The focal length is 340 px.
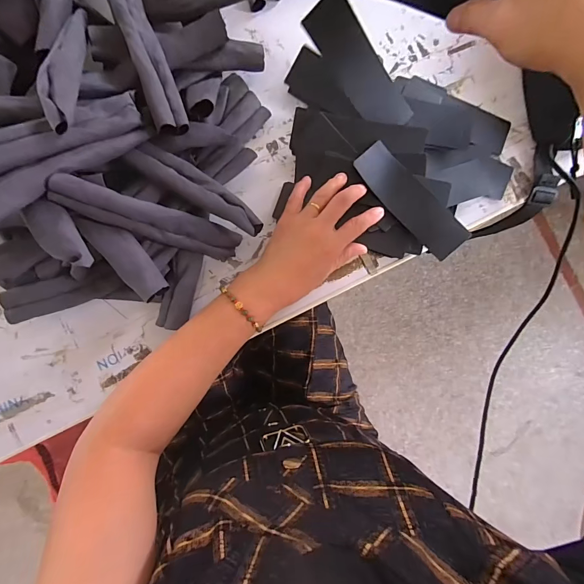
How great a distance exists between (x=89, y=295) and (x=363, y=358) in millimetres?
964

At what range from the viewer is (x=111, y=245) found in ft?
1.108

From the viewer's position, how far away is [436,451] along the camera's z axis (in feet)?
3.770

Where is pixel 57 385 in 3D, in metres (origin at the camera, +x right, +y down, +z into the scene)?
(-0.275, 0.111, 0.379)

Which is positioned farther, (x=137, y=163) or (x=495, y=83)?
(x=495, y=83)

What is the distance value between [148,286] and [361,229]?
0.759ft

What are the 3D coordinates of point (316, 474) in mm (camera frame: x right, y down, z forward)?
(20, 154, 278)

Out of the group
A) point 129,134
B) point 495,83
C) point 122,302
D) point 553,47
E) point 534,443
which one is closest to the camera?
point 553,47

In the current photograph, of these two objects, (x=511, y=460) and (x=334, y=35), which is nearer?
(x=334, y=35)

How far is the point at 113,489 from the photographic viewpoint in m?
0.259

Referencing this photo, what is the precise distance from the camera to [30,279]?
355 mm

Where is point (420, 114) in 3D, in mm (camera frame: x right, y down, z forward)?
(145, -200, 413)

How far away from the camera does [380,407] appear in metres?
1.177

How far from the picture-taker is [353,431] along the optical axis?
0.454 metres

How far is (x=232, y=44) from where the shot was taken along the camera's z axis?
1.308 feet

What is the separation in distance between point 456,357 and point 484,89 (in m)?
0.935

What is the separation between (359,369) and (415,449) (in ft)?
1.076

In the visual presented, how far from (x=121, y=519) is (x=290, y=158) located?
40.1 cm

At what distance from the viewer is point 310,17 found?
34.8cm

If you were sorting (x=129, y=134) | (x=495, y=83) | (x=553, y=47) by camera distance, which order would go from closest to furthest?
(x=553, y=47) → (x=129, y=134) → (x=495, y=83)

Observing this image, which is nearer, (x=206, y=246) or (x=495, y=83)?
(x=206, y=246)

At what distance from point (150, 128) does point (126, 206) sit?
0.304 ft

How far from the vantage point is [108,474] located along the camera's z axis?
0.265 m
